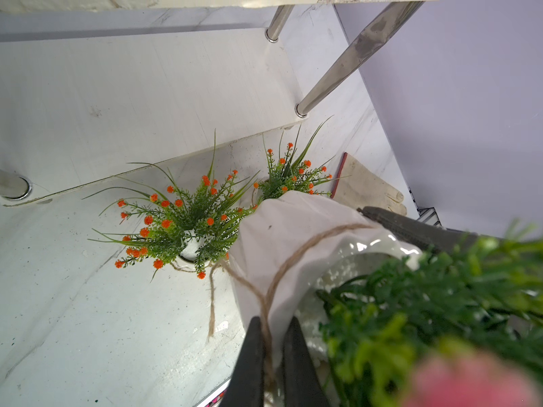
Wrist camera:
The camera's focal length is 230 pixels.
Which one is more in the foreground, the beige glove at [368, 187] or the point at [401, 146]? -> The beige glove at [368, 187]
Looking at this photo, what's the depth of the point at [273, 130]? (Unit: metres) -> 0.454 metres
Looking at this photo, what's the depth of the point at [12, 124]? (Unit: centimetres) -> 29.8 centimetres
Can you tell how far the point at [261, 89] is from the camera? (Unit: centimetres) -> 45.2 centimetres
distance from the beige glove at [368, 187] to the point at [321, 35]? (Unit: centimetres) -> 42.1 centimetres
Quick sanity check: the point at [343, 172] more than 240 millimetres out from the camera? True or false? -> True
